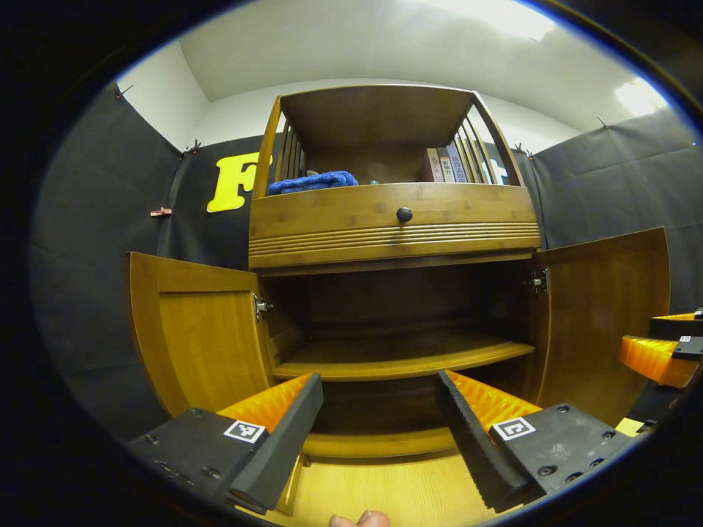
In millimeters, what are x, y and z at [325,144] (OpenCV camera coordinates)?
(-107, -499, 764)

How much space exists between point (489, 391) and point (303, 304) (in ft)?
2.148

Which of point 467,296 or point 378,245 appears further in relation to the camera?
point 467,296

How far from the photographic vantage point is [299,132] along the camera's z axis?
679mm

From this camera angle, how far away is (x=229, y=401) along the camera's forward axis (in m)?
0.212

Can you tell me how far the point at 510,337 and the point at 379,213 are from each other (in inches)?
17.05

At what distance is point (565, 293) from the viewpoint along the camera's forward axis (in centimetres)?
24.4

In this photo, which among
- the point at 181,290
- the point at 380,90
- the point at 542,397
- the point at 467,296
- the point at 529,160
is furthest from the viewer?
the point at 529,160

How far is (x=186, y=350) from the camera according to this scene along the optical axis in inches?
6.74

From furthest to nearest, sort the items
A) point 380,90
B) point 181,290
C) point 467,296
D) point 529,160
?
point 529,160
point 467,296
point 380,90
point 181,290

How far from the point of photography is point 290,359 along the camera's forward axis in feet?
1.587

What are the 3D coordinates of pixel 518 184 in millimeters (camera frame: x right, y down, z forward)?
(335, -187, 365)

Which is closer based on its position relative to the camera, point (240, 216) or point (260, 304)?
point (260, 304)

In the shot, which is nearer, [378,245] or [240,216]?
[378,245]

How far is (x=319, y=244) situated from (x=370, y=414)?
1.844ft

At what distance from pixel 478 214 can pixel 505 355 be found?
0.308 metres

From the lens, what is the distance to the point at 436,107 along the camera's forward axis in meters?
0.528

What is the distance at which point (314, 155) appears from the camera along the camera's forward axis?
32.14 inches

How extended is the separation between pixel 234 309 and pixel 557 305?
49.7 cm

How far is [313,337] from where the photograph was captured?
28.47 inches

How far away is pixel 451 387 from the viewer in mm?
108

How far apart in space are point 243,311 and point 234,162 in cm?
87.4

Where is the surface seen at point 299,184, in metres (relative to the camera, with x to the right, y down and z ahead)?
(-0.111, -0.183, 0.451)
